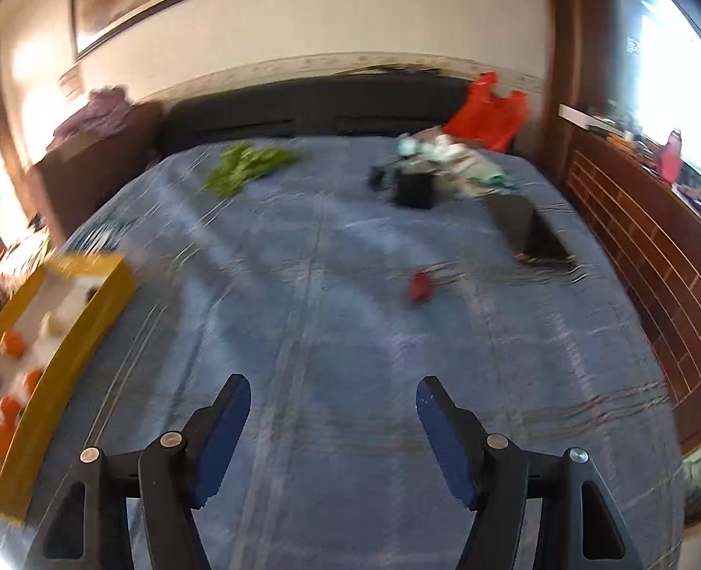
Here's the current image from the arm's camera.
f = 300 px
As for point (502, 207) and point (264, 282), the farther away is point (502, 207).
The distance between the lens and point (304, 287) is 27.5 centimeters.
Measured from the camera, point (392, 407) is 18.9 centimeters away.
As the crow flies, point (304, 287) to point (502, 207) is 28.5 centimeters.
